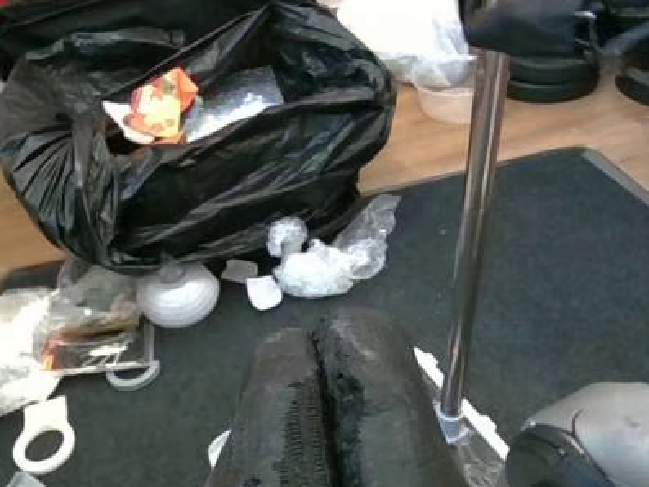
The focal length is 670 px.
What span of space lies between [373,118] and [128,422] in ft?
1.583

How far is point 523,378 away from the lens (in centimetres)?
75.2

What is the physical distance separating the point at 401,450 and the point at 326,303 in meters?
0.785

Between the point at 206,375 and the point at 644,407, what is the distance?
1.743 feet

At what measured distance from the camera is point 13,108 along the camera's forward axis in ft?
2.641

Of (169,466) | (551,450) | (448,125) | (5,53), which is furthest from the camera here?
(448,125)

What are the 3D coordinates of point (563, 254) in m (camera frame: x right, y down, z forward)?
(0.323, 0.014, 0.904)

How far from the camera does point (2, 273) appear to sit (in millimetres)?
960

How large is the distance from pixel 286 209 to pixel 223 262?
0.372 feet

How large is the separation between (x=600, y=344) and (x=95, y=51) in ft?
2.648

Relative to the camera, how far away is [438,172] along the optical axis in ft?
3.515

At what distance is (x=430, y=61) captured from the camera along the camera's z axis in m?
1.282

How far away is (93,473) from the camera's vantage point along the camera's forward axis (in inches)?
26.80

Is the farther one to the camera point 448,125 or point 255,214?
point 448,125

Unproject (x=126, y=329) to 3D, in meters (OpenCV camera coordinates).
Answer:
(-0.244, 0.107, 0.811)

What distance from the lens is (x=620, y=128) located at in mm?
1148

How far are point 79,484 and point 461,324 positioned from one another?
16.89 inches

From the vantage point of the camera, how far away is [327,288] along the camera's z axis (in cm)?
84.2

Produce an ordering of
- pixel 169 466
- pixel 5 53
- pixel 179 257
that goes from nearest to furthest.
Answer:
pixel 169 466 → pixel 179 257 → pixel 5 53

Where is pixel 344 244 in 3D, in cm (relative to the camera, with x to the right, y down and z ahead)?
(2.9, 0.0, 88.9)

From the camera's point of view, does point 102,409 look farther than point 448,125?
No

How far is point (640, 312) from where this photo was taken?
81.7cm

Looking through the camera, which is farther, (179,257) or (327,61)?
(327,61)
